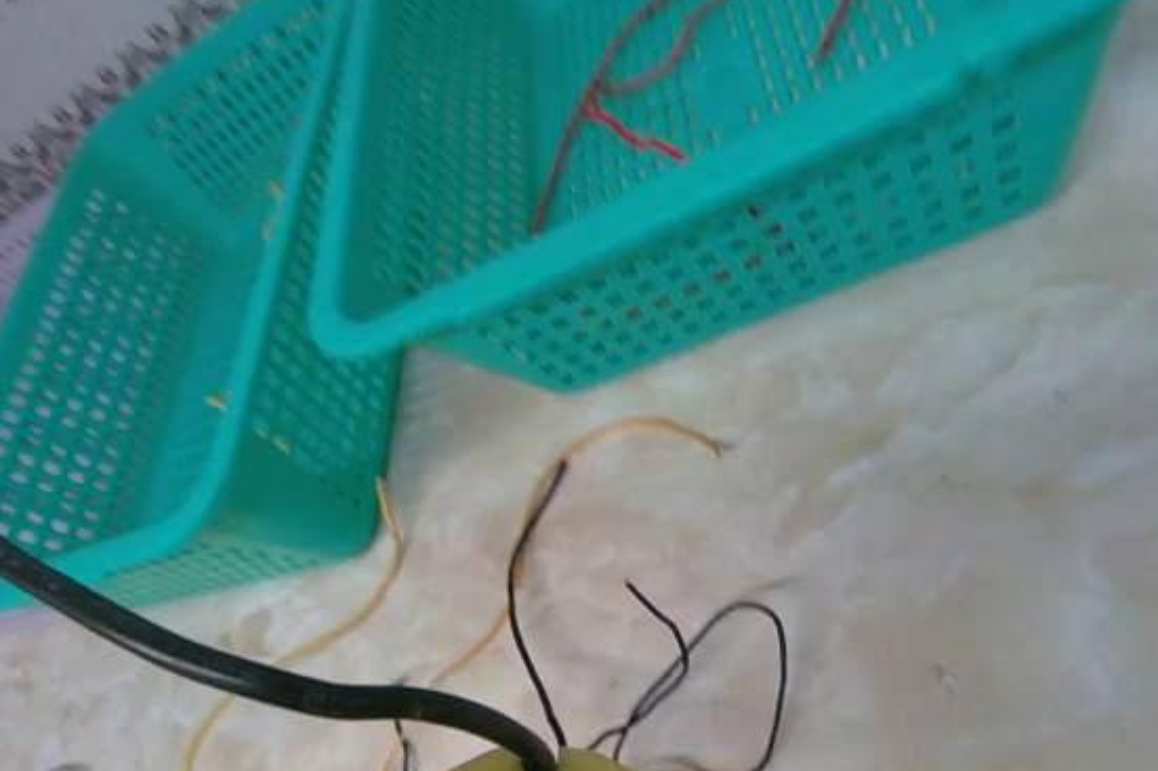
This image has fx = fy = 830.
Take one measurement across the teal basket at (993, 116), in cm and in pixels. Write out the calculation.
Actual size ≈ 24.3 cm
Opposite edges: (331, 180), (1058, 180)
Size in the image = 1058 − 331 = 727 px
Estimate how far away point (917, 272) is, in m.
0.279
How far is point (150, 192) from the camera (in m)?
0.551
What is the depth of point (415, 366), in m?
0.412
